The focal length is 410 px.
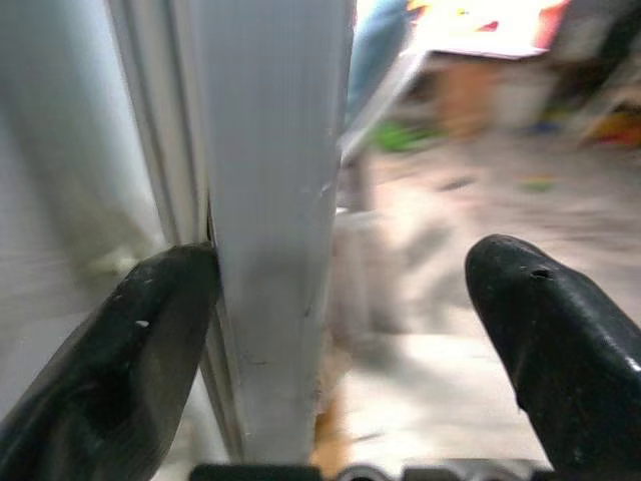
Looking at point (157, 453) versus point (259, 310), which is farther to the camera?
point (259, 310)

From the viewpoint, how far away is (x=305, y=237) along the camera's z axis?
0.095 m

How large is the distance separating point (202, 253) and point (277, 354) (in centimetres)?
5.9

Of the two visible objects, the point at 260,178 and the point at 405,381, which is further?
the point at 405,381

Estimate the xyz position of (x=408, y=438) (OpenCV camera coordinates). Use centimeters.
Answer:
(18.0, 43.0, 87.9)

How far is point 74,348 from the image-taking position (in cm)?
6.0

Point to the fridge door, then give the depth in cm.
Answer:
(269, 220), 9.0 cm

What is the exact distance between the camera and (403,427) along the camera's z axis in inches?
35.14

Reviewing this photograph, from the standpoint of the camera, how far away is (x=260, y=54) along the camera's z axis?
69 mm

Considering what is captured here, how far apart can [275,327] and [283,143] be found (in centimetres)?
6.0

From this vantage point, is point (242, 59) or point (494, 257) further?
point (494, 257)

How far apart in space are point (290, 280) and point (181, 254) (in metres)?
0.034

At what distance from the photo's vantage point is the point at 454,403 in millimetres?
930

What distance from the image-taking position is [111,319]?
0.063 meters

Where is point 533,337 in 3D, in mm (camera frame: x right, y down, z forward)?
(37, 17, 73)

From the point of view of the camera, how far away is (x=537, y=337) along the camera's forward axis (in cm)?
7.1

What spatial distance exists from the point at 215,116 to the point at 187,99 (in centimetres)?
1.4

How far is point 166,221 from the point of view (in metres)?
0.104
